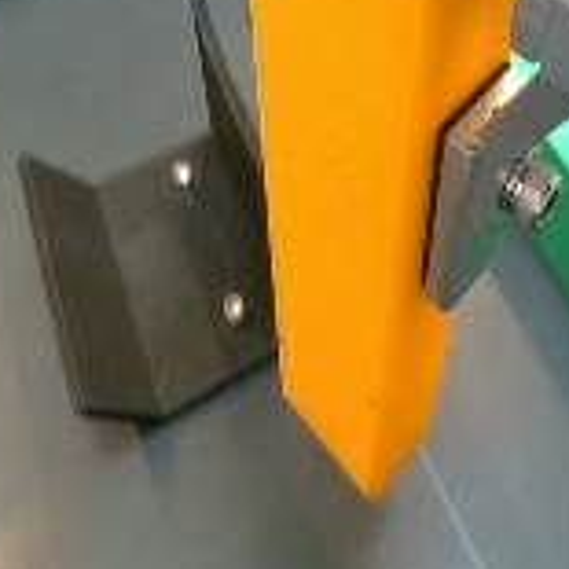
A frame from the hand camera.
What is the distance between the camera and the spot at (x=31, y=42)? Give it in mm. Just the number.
398
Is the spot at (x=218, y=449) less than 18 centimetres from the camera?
No.
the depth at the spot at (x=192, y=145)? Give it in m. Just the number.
0.339
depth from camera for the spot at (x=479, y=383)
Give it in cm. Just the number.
26.9
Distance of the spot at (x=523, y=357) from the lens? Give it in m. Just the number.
0.274
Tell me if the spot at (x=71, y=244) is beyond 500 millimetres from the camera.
No.
